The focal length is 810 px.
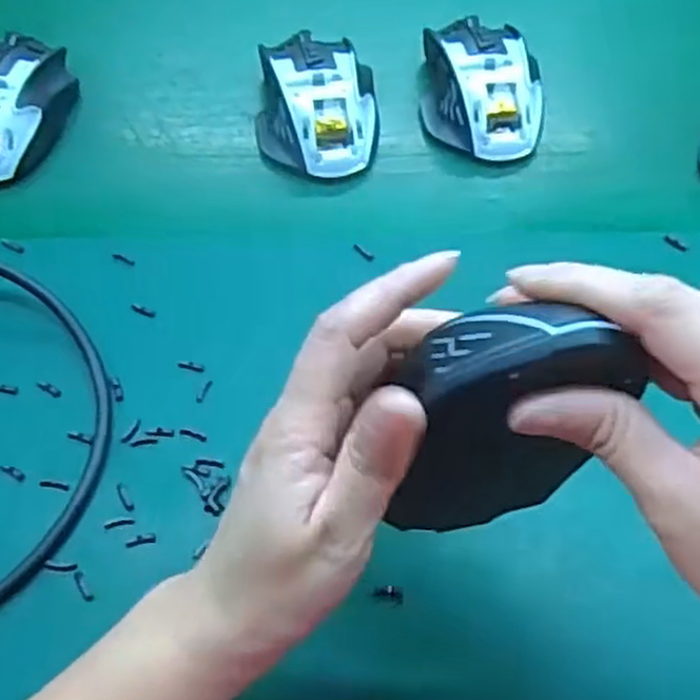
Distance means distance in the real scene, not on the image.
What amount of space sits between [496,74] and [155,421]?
0.293m

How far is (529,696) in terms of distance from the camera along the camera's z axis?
34.9cm

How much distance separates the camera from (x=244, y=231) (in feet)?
1.516

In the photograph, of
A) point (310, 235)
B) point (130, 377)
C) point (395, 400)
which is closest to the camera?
point (395, 400)

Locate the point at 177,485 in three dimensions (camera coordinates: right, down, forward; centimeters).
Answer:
(-8.0, 6.3, 37.4)

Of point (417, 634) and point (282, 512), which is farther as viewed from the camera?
point (417, 634)

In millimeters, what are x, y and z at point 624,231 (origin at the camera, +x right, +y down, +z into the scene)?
(157, -68, 476)

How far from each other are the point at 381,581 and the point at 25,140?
32.8cm

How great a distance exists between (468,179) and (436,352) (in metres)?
0.268

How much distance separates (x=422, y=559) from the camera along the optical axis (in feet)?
1.179

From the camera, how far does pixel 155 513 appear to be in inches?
14.40

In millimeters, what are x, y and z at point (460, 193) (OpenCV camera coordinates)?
(65, -94, 491)

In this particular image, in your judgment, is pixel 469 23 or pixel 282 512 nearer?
pixel 282 512

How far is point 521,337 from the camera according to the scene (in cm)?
23.2

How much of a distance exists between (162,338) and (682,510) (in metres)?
0.270

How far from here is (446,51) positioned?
0.502 metres

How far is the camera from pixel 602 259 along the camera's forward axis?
46.5cm

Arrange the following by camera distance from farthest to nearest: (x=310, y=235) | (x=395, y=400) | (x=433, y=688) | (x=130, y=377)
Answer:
(x=310, y=235), (x=130, y=377), (x=433, y=688), (x=395, y=400)

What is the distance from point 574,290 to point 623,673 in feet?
0.640

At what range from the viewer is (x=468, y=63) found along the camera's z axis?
49.8cm

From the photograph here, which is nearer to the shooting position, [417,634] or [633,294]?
[633,294]

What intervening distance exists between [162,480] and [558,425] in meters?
0.203

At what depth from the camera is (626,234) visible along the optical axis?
47.5 cm
